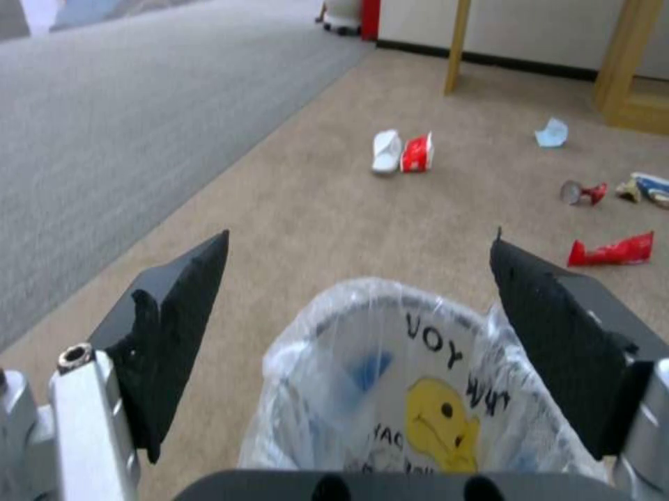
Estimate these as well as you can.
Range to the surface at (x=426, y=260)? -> 82.7 centimeters
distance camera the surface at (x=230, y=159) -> 116.3 centimeters
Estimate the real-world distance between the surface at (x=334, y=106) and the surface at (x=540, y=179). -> 84.5 centimeters
